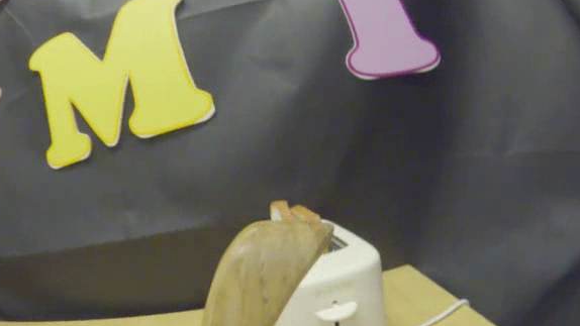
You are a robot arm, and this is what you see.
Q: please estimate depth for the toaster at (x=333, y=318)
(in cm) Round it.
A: 26 centimetres
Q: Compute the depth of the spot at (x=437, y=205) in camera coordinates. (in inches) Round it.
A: 20 inches
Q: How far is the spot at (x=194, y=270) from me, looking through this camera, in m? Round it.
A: 0.52 metres
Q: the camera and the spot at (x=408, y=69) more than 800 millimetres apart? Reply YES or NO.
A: NO
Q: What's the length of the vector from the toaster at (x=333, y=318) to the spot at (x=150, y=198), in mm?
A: 373 millimetres
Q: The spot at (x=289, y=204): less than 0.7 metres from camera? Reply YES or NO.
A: YES
